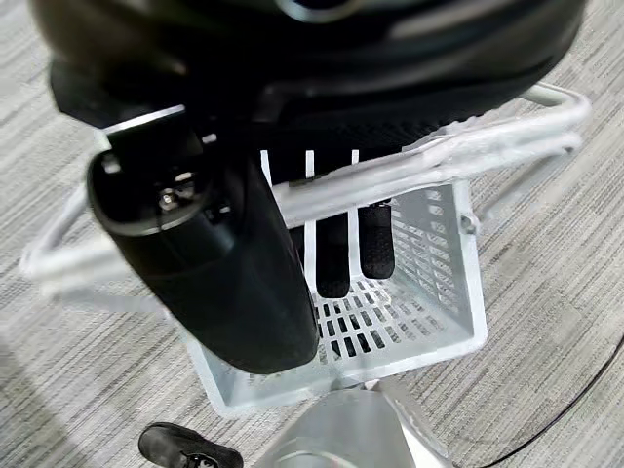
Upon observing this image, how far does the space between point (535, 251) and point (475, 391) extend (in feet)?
1.106

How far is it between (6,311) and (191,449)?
0.462 m

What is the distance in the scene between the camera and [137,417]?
563mm

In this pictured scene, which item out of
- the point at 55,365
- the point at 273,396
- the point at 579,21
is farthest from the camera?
the point at 55,365

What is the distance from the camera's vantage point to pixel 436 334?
277 mm

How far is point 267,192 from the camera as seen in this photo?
0.067m

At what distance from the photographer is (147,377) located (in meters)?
0.577

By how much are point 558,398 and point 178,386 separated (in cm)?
77.8

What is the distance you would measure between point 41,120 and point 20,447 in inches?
26.57

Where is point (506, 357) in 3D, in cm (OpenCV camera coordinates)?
(40.8, 24.0, 61.7)

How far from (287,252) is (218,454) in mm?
644

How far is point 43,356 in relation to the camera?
22.42 inches

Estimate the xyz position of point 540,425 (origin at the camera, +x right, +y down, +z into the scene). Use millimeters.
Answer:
(469, 375, 597)

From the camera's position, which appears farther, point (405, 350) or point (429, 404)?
point (429, 404)

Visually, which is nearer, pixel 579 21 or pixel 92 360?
pixel 579 21

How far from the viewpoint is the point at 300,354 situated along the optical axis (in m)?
0.099

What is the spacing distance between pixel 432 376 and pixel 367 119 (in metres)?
0.662

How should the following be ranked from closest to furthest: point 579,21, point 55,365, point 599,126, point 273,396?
point 579,21 → point 273,396 → point 55,365 → point 599,126

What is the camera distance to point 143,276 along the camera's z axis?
0.057 metres

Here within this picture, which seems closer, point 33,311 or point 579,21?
point 579,21

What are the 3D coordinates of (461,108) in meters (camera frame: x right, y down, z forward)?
(0.031, -0.028, 0.061)

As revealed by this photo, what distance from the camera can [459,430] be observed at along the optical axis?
1.925 feet

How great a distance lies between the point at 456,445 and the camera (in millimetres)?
581
